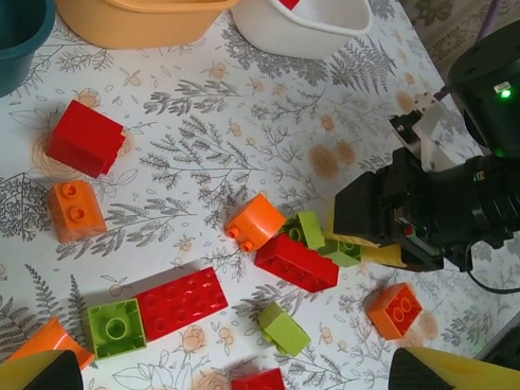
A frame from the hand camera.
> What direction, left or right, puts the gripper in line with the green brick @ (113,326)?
Left, I think.
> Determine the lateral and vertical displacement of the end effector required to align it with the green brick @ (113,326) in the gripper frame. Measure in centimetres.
To line the gripper up with the green brick @ (113,326) in its own frame, it should move 7.2 cm to the left and 10.0 cm down.
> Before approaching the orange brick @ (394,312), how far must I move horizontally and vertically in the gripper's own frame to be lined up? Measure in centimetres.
Shift 15.3 cm to the right and 17.4 cm down.
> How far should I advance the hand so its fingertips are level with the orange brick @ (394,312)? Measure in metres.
0.236 m in the pointing direction.
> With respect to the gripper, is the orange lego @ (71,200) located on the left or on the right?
Left for the orange lego @ (71,200).
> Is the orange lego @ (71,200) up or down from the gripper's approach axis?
For pointing at the orange lego @ (71,200), the required vertical shift in the gripper frame is down.
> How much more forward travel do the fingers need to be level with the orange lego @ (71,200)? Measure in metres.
Approx. 0.166 m.
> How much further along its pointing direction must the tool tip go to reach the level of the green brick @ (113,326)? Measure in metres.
The green brick @ (113,326) is 0.129 m ahead.
